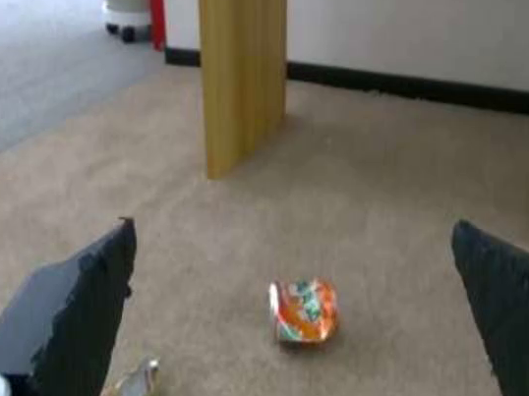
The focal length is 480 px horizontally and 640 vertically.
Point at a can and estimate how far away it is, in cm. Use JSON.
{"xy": [304, 311], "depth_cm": 68.1}
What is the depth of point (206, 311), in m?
0.748
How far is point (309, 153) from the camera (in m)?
1.173
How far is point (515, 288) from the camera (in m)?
0.107
